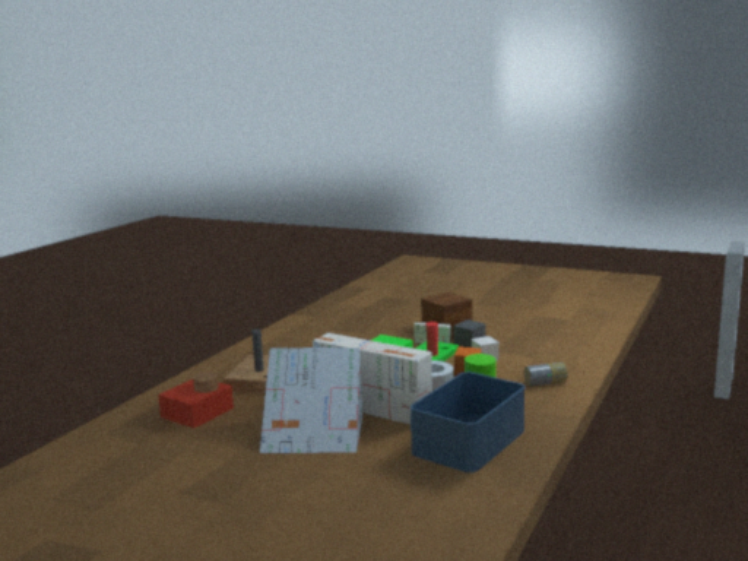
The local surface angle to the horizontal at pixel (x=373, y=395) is 90°.
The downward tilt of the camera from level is 15°.
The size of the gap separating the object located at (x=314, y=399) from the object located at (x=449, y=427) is 60mm.
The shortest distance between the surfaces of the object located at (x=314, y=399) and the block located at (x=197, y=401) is 61mm.
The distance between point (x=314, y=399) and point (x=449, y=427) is 170mm.
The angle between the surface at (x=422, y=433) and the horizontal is 90°.
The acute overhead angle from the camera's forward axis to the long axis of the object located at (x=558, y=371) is 78°.
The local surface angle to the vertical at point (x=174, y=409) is 0°.
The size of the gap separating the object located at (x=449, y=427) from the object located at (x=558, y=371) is 106mm.
